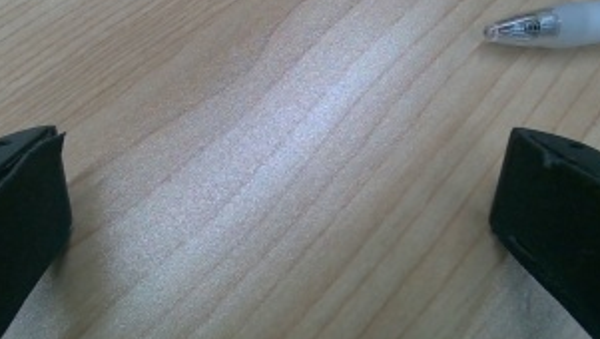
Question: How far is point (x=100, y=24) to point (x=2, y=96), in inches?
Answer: Approximately 1.2 in.

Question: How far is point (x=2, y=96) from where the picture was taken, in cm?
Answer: Approximately 9.9 cm.

